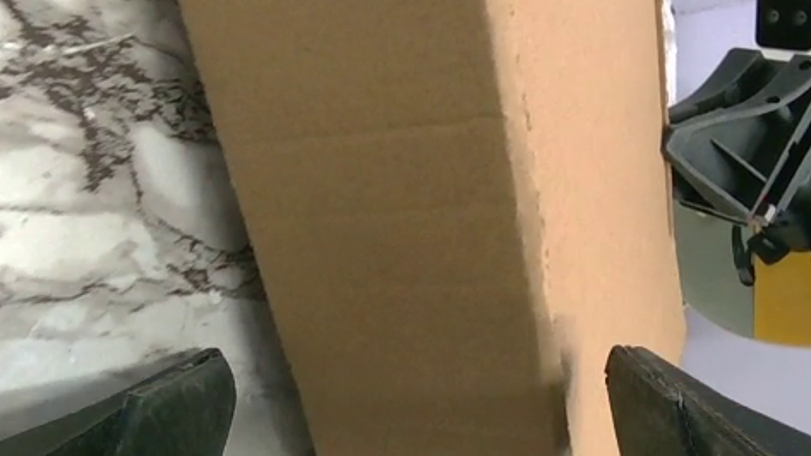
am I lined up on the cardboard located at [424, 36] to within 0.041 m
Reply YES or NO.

NO

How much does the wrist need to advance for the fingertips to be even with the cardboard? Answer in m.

Around 0.019 m to go.

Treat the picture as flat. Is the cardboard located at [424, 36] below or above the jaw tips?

The cardboard located at [424, 36] appears above the jaw tips in the picture.

